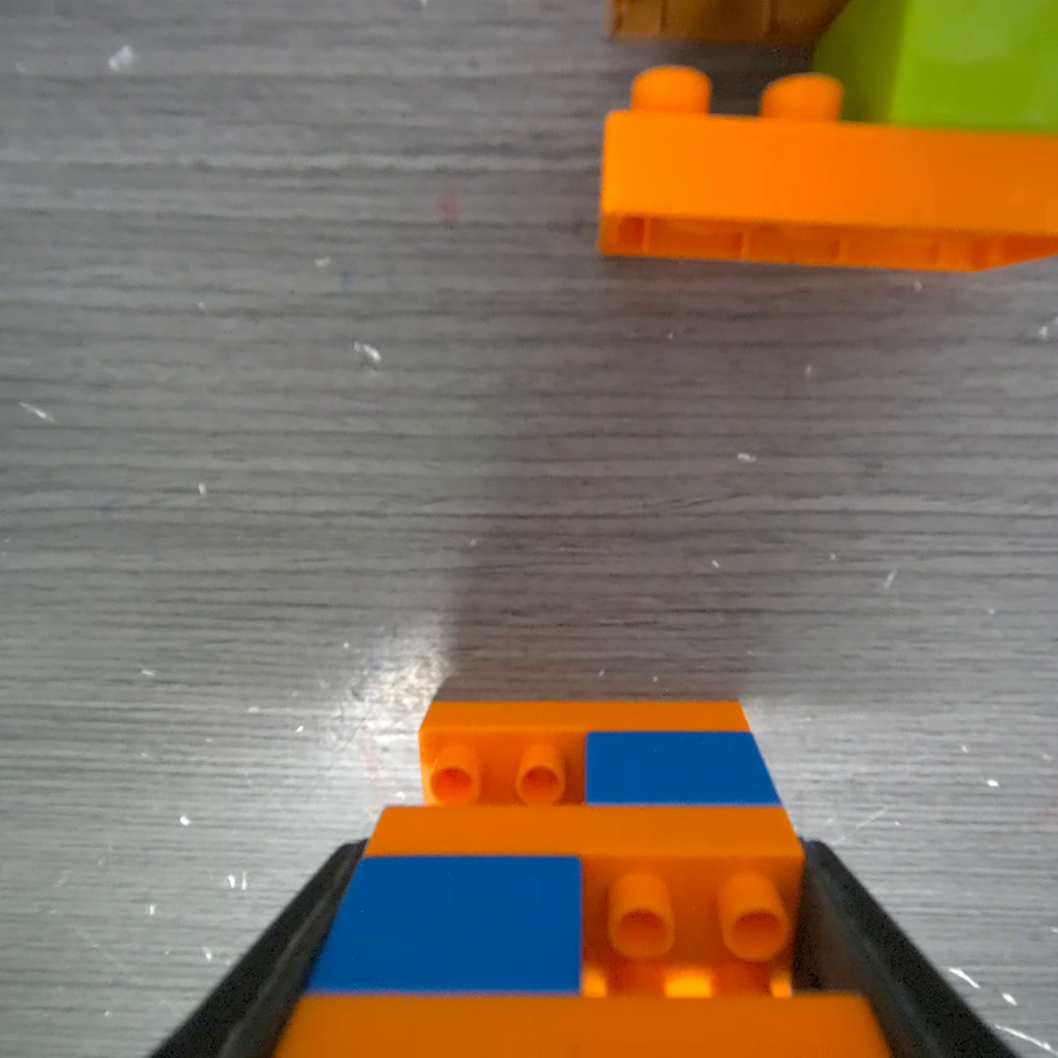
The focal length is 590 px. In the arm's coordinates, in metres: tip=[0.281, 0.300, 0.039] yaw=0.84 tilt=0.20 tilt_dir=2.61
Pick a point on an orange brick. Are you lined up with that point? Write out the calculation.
Orange brick: pixel (573, 1019)
Spot straight below the gripper: (601, 869)
Offset right in the picture ≈ -0.002 m
Offset up in the picture ≈ 0.011 m, ignoring height (the point only appears below the landing spot because of the viewpoint)
Picture right, in the arm's axes = (cos(yaw), sin(yaw)) = (cos(0.84), sin(0.84)) = (0.667, 0.745)
Picture up, in the arm's axes = (-sin(yaw), cos(yaw)) = (-0.745, 0.667)
Move = offset right · picture right + offset up · picture up = -0.002 · (0.667, 0.745) + 0.011 · (-0.745, 0.667) = (-0.010, 0.006) m
New position = tip + move = (0.281, 0.300) + (-0.010, 0.006) = (0.271, 0.306) m
Length of the move = √((-0.010)² + 0.006²) = 0.012 m
Lined up (within 0.02 m)? 0.012 < 0.02, so yes
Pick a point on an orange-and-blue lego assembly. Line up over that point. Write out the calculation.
Orange-and-blue lego assembly: pixel (602, 905)
Spot straight below the gripper: (601, 869)
Offset right in the picture ≈ 0.000 m
Offset up in the picture ≈ 0.003 m
Picture right, in the arm's axes = (cos(yaw), sin(yaw)) = (cos(0.84), sin(0.84)) = (0.667, 0.745)
Picture up, in the arm's axes = (-sin(yaw), cos(yaw)) = (-0.745, 0.667)
Move = offset right · picture right + offset up · picture up = 0.000 · (0.667, 0.745) + 0.003 · (-0.745, 0.667) = (-0.002, 0.002) m
New position = tip + move = (0.281, 0.300) + (-0.002, 0.002) = (0.279, 0.302) m
Length of the move = √((-0.002)² + 0.002²) = 0.003 m
Already lined up (within 0.02 m)? 0.003 < 0.02, so yes
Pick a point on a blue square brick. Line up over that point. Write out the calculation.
Blue square brick: pixel (443, 923)
Spot straight below the gripper: (601, 869)
Offset right in the picture ≈ -0.019 m
Offset up in the picture ≈ 0.010 m, ignoring height (the point only appears below the landing spot because of the viewpoint)
Picture right, in the arm's axes = (cos(yaw), sin(yaw)) = (cos(0.84), sin(0.84)) = (0.667, 0.745)
Picture up, in the arm's axes = (-sin(yaw), cos(yaw)) = (-0.745, 0.667)
Move = offset right · picture right + offset up · picture up = -0.019 · (0.667, 0.745) + 0.010 · (-0.745, 0.667) = (-0.020, -0.007) m
New position = tip + move = (0.281, 0.300) + (-0.020, -0.007) = (0.261, 0.293) m
Length of the move = √((-0.020)² + (-0.007)²) = 0.021 m
Already lined up (within 0.02 m)? 0.021 ≥ 0.02, so no
